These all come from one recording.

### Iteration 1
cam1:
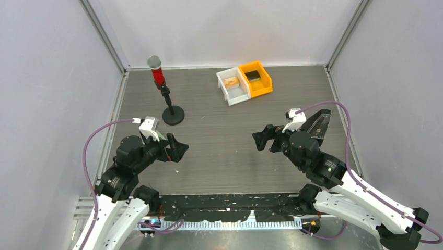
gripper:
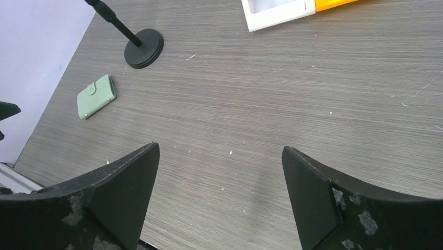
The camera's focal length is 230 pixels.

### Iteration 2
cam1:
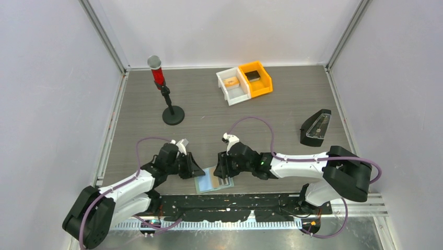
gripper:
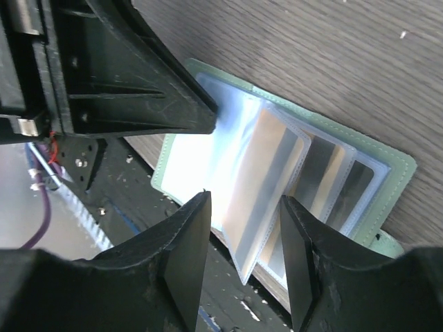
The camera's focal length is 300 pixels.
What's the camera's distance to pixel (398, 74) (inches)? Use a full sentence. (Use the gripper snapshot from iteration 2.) By my estimate, pixel (398, 74) is 5.3 in from the camera.
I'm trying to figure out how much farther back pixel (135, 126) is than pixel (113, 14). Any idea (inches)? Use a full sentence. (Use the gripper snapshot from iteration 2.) The difference in camera distance, pixel (135, 126) minus pixel (113, 14), is 1.4 in.
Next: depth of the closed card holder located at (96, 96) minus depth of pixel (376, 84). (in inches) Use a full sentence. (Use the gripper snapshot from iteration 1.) Behind pixel (376, 84), at a greater camera distance, sits the closed card holder located at (96, 96), by 8.1 in.
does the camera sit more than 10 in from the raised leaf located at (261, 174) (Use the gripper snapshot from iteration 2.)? No.
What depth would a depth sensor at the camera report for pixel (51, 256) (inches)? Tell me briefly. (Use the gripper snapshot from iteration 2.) Pixel (51, 256) has a depth from the camera of 1.5 in.
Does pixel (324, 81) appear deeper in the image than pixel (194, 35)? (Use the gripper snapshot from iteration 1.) No.
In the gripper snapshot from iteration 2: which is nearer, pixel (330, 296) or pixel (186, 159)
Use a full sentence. Checking pixel (330, 296) against pixel (186, 159), the one with less depth is pixel (330, 296).
